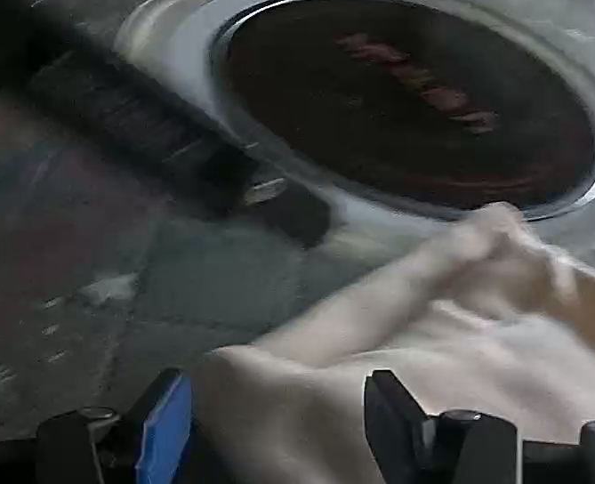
* **point-to-point distance the built-in black burner seen at (x=410, y=116)–point (x=564, y=337) (cm):** 17
* **range to the built-in black burner seen at (x=410, y=116) (cm):** 36
* **farther from viewpoint point (x=293, y=441) vs point (x=345, y=109):** point (x=345, y=109)
* **point (x=564, y=337) or point (x=421, y=95) nearer camera:** point (x=564, y=337)
* **larger camera distance point (x=253, y=445) or point (x=312, y=100):** point (x=312, y=100)
* **estimated depth of point (x=242, y=59) (cm):** 38
